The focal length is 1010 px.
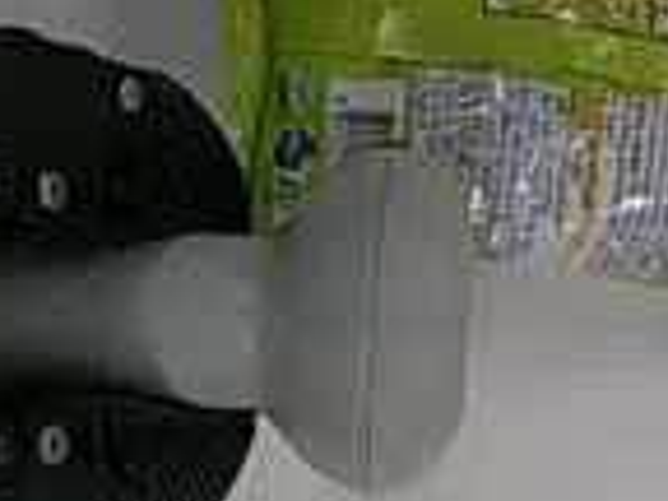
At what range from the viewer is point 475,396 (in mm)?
330

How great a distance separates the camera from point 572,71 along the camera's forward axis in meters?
0.277

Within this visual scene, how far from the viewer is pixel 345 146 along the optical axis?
0.920 feet

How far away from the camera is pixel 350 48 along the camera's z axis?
0.280 metres

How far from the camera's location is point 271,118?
0.292 m

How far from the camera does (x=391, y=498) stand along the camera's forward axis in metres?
0.321

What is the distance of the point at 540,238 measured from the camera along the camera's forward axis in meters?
0.284

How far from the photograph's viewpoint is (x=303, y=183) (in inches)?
11.28
